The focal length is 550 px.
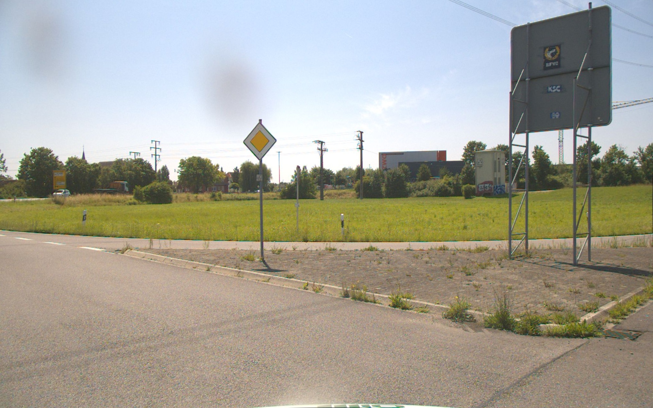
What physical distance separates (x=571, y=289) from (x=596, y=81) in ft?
19.2

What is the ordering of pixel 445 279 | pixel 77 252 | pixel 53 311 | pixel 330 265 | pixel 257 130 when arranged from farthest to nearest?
pixel 77 252 > pixel 257 130 > pixel 330 265 > pixel 445 279 > pixel 53 311

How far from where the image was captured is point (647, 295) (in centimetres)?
839

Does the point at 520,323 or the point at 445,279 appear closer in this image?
the point at 520,323

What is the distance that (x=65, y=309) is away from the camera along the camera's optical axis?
24.9 ft

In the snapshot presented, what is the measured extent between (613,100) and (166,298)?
1020 cm

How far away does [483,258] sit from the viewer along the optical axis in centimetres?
1237

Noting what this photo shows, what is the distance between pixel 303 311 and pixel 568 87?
29.0ft

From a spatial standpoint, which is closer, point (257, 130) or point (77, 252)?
point (257, 130)

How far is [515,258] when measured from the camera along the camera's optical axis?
12.5m

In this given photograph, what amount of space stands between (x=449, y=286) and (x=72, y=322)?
18.2 feet

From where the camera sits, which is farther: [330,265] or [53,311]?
[330,265]

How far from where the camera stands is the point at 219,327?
6640mm

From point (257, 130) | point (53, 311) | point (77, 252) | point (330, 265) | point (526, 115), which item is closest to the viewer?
point (53, 311)

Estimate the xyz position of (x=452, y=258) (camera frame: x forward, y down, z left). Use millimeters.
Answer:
(12354, 1237, -2719)

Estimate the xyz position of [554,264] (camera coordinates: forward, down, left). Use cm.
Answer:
(1150, 128, -465)

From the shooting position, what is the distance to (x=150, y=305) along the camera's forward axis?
25.8ft

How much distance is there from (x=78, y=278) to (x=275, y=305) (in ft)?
15.3

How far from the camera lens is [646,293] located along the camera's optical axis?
27.8 feet

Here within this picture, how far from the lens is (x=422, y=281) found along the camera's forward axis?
9.39 m

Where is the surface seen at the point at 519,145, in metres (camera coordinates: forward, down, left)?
(12.91, -1.24, -4.40)

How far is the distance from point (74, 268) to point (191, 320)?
6090 millimetres

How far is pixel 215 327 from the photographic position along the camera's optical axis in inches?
261
